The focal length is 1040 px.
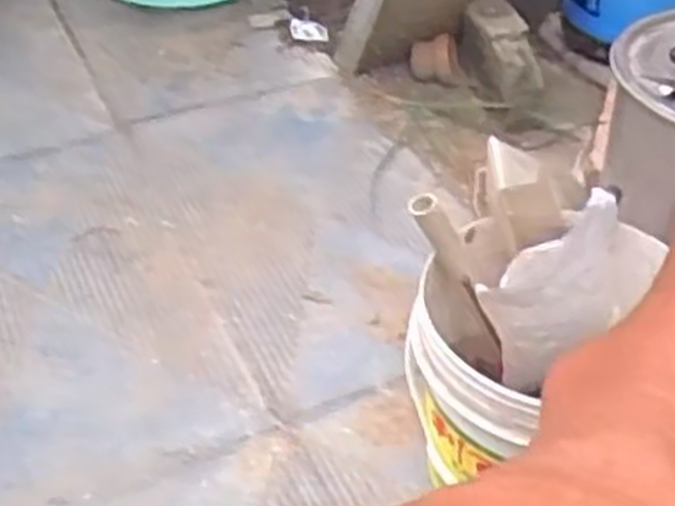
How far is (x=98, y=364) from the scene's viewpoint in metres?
0.923

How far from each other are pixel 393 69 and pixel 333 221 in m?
0.310

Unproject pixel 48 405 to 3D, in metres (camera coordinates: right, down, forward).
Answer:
(-0.241, 0.127, 0.880)

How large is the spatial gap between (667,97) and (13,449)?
59.2cm

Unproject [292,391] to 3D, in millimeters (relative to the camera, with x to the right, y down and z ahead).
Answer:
(-39, 119, 904)

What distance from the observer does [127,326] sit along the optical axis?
3.157 feet

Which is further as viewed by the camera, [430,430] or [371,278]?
[371,278]

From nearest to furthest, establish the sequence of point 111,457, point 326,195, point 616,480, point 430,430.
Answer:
1. point 616,480
2. point 430,430
3. point 111,457
4. point 326,195

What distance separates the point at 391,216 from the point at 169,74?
0.345 metres

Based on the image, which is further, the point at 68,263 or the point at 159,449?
the point at 68,263

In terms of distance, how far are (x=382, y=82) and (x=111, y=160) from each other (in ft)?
1.191

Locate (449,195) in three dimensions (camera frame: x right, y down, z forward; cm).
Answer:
(12.3, -6.4, 113.7)

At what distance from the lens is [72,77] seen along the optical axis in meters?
1.239

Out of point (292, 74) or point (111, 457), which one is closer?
point (111, 457)

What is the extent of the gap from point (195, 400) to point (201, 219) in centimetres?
24.6

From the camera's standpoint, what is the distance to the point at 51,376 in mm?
906

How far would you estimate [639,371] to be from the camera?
17.0cm

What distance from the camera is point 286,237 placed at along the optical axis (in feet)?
3.494

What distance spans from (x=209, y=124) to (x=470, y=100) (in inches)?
12.70

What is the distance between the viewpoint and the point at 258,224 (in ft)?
3.541

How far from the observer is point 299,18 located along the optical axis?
4.558ft

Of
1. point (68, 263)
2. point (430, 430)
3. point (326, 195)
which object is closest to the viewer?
point (430, 430)

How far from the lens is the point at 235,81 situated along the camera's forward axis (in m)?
1.266
